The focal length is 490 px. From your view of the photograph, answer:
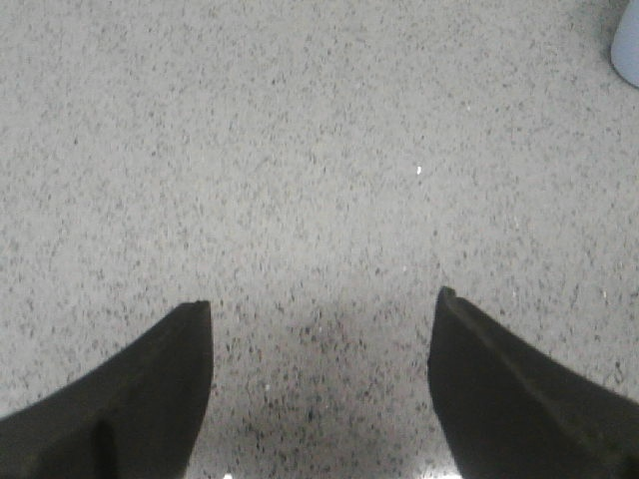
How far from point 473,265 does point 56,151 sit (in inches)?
10.01

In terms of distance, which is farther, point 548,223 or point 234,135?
point 234,135

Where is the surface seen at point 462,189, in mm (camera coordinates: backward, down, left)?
(-289, -17, -84)

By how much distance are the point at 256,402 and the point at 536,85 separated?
0.847ft

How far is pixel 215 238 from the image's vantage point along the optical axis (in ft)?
0.91

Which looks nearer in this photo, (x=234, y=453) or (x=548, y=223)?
(x=234, y=453)

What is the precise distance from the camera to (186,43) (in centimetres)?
33.2

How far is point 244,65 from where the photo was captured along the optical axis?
32.5 cm

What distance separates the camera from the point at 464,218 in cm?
28.2

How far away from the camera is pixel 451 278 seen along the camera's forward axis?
10.53 inches

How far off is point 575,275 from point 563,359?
0.154 feet

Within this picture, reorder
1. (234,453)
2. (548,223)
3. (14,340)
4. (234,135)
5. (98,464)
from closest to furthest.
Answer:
1. (98,464)
2. (234,453)
3. (14,340)
4. (548,223)
5. (234,135)

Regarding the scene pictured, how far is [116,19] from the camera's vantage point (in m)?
0.34

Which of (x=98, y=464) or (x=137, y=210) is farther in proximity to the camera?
(x=137, y=210)

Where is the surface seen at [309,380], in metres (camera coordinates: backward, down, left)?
(-0.246, 0.082, 0.006)

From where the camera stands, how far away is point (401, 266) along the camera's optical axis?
0.27m

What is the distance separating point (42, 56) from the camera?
12.85 inches

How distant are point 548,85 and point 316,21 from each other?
0.16 meters

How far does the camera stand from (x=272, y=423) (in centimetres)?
23.8

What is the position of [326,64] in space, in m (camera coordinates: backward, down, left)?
(-0.325, -0.101, -0.004)

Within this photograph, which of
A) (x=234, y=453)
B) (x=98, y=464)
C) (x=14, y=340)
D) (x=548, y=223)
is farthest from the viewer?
(x=548, y=223)

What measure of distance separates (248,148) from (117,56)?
11.4 cm

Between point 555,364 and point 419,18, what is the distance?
30.7 centimetres
